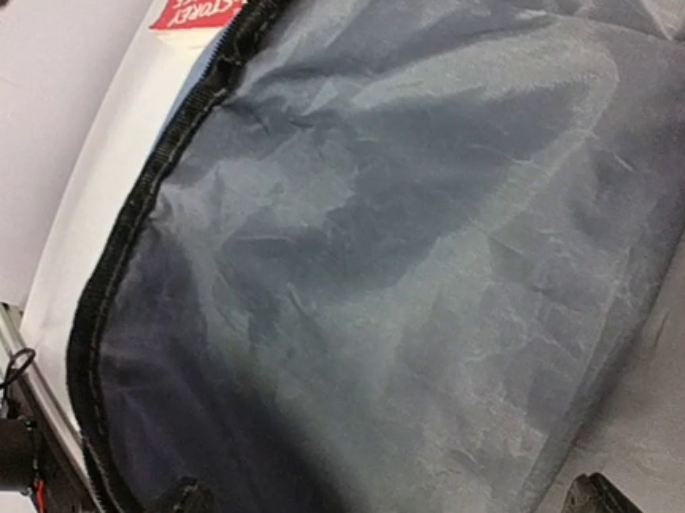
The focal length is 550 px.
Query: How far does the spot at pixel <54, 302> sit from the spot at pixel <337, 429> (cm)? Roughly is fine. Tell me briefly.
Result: Around 41 cm, point to point.
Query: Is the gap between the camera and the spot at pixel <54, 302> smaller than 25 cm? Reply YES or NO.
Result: NO
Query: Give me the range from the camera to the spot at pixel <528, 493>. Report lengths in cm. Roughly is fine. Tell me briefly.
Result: Maybe 14 cm.
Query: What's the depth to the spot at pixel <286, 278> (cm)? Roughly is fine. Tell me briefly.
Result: Maybe 16 cm.
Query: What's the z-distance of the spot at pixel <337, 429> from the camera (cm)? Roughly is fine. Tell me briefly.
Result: 16 cm or so.
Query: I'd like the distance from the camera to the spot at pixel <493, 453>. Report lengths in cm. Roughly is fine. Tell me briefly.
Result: It's 14 cm away.
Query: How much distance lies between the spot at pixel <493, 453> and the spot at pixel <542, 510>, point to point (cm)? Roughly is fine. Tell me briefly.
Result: 5 cm or so.
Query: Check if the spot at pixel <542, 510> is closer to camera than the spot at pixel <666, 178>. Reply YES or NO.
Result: NO
